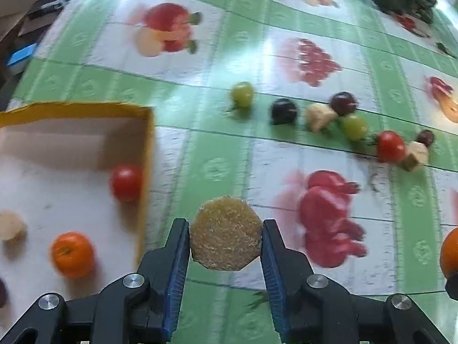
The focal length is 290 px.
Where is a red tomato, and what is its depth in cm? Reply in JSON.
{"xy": [125, 181], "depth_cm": 21.1}
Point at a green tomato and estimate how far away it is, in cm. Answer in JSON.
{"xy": [353, 125], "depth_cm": 25.4}
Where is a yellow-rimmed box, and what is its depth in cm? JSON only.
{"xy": [43, 162], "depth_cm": 23.8}
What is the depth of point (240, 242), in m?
0.114
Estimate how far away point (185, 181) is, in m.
0.244
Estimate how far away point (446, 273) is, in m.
0.118
